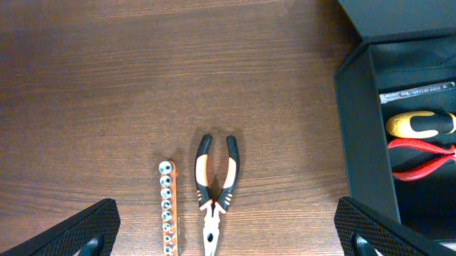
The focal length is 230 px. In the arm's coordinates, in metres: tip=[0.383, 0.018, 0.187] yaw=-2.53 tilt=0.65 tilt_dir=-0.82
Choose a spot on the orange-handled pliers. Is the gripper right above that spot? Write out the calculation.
Orange-handled pliers: pixel (216, 206)
Where the gripper would land: (243, 184)
Gap right in the picture ≈ -0.031 m
Gap up in the picture ≈ -0.026 m
Picture right, in the arm's axes = (cos(yaw), sin(yaw)) = (cos(-2.53), sin(-2.53)) = (-0.819, -0.574)
Picture up, in the arm's axes = (-sin(yaw), cos(yaw)) = (0.574, -0.819)
Move = gap right * picture right + gap up * picture up = -0.031 * (-0.819, -0.574) + (-0.026) * (0.574, -0.819) = (0.010, 0.039) m
New position = tip + move = (0.383, 0.018) + (0.010, 0.039) = (0.393, 0.057) m
Length of the move = sqrt(0.010^2 + 0.039^2) = 0.040 m
Lined up (within 0.02 m)? 0.040 >= 0.02, so no
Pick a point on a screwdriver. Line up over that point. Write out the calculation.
Screwdriver: pixel (415, 124)
Where the gripper would land: (243, 184)
Gap right in the picture ≈ 0.190 m
Gap up in the picture ≈ 0.067 m
Picture right, in the arm's axes = (cos(yaw), sin(yaw)) = (cos(-2.53), sin(-2.53)) = (-0.819, -0.574)
Picture up, in the arm's axes = (-sin(yaw), cos(yaw)) = (0.574, -0.819)
Move = gap right * picture right + gap up * picture up = 0.190 * (-0.819, -0.574) + 0.067 * (0.574, -0.819) = (-0.117, -0.164) m
New position = tip + move = (0.383, 0.018) + (-0.117, -0.164) = (0.266, -0.146) m
Length of the move = sqrt((-0.117)^2 + (-0.164)^2) = 0.201 m
Lined up to begin with (within 0.02 m)? 0.201 >= 0.02, so no
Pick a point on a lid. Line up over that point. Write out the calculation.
Lid: pixel (387, 20)
Where the gripper would land: (243, 184)
Gap right in the picture ≈ 0.148 m
Gap up in the picture ≈ 0.166 m
Picture right, in the arm's axes = (cos(yaw), sin(yaw)) = (cos(-2.53), sin(-2.53)) = (-0.819, -0.574)
Picture up, in the arm's axes = (-sin(yaw), cos(yaw)) = (0.574, -0.819)
Move = gap right * picture right + gap up * picture up = 0.148 * (-0.819, -0.574) + 0.166 * (0.574, -0.819) = (-0.026, -0.221) m
New position = tip + move = (0.383, 0.018) + (-0.026, -0.221) = (0.357, -0.203) m
Length of the move = sqrt((-0.026)^2 + (-0.221)^2) = 0.223 m
Lined up to begin with (within 0.02 m)? 0.223 >= 0.02, so no
